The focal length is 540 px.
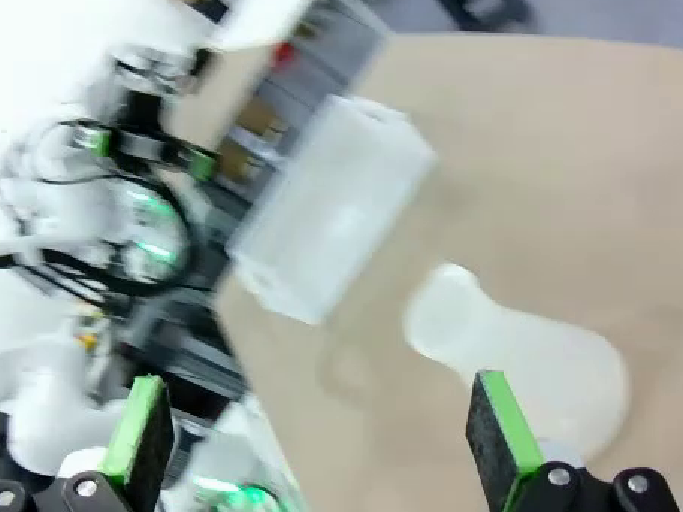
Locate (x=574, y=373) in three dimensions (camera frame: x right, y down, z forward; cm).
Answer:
(14.6, 7.4, 31.4)

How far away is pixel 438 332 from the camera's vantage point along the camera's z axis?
0.286 meters

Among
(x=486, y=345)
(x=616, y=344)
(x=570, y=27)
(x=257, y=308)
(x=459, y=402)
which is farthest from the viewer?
(x=570, y=27)

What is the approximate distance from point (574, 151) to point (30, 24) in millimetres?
3758

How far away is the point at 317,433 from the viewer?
0.575 m

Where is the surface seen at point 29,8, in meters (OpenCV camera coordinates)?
(-2.104, -1.686, 2.993)

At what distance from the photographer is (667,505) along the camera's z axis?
80mm

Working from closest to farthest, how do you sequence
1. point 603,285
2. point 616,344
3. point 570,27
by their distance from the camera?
point 616,344
point 603,285
point 570,27

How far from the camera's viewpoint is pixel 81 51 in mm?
3275

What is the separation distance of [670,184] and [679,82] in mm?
110

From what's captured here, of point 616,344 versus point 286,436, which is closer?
point 616,344

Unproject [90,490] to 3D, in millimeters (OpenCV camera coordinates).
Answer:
(-47, 45, 89)

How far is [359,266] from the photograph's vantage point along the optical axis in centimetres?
66.6

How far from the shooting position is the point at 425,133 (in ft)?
2.273

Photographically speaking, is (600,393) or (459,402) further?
(459,402)

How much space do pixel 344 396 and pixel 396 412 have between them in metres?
0.082

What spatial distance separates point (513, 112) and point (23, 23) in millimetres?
3675

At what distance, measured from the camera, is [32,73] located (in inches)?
125.05

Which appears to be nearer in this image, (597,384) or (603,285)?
(597,384)

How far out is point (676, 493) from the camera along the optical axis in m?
0.279

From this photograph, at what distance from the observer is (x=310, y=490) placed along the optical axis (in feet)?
1.769

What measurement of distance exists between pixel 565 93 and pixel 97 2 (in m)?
3.633

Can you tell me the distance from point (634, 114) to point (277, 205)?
1.675 feet
